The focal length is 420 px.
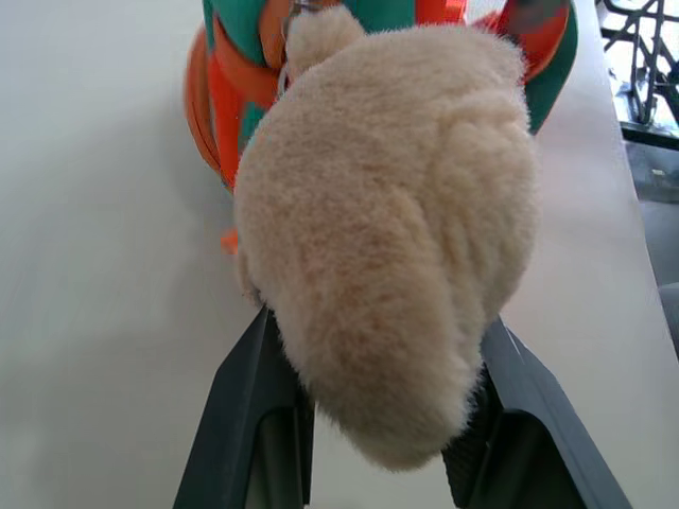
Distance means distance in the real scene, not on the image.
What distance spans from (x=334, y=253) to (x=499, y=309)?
0.03m

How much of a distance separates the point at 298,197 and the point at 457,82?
2.9cm

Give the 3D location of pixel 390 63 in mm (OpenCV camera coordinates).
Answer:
(8, -30, 64)

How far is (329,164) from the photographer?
6.0 centimetres

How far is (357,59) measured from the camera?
65 millimetres

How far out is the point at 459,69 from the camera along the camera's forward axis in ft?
0.20

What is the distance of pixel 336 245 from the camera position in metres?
0.06

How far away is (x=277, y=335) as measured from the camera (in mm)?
68

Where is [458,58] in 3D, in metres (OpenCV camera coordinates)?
(0.018, -0.030, 0.063)

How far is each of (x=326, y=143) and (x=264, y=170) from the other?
0.034ft

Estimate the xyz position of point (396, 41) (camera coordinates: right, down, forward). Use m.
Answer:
(0.009, -0.034, 0.066)

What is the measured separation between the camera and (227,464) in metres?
0.05

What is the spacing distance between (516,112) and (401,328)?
0.04 m

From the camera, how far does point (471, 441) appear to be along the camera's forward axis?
0.212 ft

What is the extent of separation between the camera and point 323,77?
2.57 inches

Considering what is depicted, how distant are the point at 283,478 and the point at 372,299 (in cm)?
3.6

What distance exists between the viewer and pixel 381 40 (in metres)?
0.07
